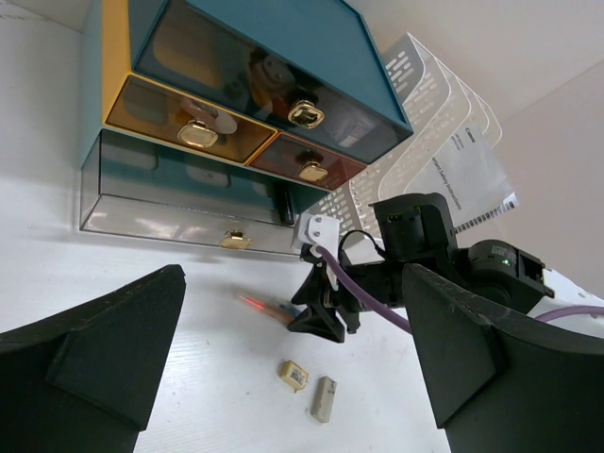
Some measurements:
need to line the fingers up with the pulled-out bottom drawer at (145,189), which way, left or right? left
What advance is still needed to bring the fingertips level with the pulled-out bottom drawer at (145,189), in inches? 9.4 in
